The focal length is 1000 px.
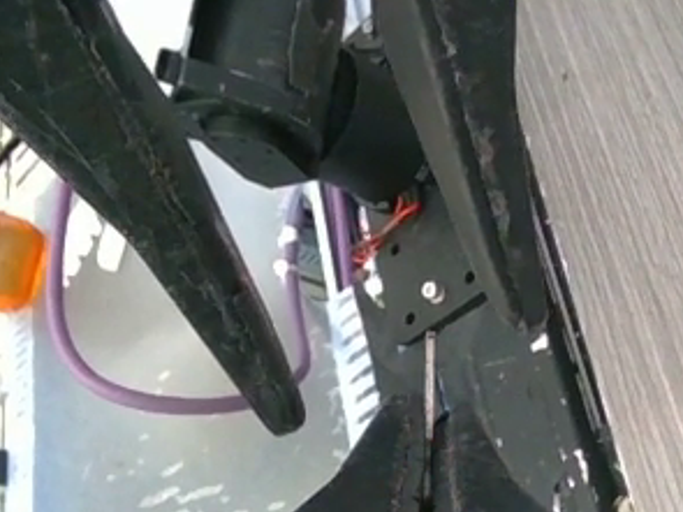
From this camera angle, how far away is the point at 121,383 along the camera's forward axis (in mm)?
685

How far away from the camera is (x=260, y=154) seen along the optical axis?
16.89 inches

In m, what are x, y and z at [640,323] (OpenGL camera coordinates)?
(0.117, -0.026, -0.383)

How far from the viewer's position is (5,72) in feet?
0.375

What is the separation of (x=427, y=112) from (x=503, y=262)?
24 millimetres

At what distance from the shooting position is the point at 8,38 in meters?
0.112

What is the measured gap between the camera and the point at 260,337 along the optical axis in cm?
13.9

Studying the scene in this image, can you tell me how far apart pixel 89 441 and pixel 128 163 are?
60.6 centimetres

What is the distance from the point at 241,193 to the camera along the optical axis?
0.637m

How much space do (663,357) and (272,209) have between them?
0.296 metres

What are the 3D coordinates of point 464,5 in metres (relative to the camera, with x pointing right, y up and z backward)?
(0.015, 0.030, -0.122)

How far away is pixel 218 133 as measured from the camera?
16.35 inches

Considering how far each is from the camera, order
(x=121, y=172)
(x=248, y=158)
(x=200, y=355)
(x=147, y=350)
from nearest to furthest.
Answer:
1. (x=121, y=172)
2. (x=248, y=158)
3. (x=200, y=355)
4. (x=147, y=350)

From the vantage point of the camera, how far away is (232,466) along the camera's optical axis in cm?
56.0

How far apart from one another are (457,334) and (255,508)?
0.159 m

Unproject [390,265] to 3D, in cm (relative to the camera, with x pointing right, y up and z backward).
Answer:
(2.5, -0.5, -49.6)

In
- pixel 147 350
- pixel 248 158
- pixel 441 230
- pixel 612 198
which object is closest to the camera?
pixel 612 198

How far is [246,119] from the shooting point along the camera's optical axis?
1.350ft

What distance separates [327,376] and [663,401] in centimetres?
20.0

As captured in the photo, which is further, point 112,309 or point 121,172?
point 112,309

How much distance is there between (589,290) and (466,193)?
28.4cm

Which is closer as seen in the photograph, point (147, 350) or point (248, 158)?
point (248, 158)

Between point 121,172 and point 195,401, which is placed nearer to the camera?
point 121,172
